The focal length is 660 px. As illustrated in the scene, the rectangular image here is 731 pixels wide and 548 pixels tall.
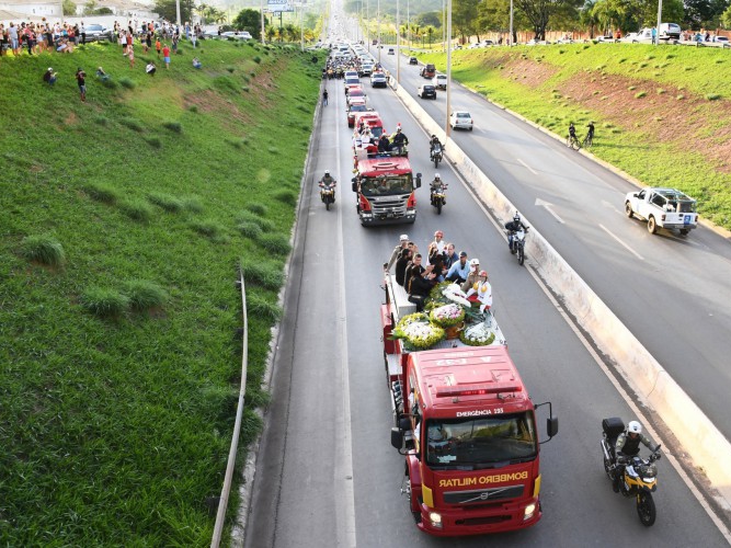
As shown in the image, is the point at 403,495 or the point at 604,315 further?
the point at 604,315

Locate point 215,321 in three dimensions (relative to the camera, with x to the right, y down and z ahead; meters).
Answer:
(-3.48, 1.10, 15.17)

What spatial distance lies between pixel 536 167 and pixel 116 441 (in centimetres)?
3041

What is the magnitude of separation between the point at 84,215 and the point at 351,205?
547 inches

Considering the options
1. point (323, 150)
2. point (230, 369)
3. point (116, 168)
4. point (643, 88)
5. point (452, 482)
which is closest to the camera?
point (452, 482)

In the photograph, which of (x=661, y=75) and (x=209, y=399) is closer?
(x=209, y=399)

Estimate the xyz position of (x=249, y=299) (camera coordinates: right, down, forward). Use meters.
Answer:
(-2.97, 0.66, 16.72)

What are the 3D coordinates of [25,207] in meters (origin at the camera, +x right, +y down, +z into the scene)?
(-8.15, -1.59, 15.65)

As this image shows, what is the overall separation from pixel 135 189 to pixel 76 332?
9.46m

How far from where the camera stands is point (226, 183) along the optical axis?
26.4m

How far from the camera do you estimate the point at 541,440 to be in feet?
38.6

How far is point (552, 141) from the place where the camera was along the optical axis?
43.6 meters

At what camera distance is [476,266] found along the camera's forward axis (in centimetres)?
1385

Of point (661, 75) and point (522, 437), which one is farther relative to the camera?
point (661, 75)

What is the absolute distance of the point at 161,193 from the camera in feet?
69.4

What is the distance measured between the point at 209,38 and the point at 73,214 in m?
53.4

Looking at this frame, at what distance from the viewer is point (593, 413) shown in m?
12.6

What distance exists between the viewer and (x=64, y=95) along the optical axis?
81.7 feet

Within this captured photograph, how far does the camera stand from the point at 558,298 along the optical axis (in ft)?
59.7

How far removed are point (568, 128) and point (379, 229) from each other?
26480 mm

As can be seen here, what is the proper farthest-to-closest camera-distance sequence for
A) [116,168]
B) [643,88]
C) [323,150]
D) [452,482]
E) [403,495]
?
[643,88], [323,150], [116,168], [403,495], [452,482]

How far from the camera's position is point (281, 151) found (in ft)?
119

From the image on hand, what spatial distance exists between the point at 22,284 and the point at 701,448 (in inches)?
498
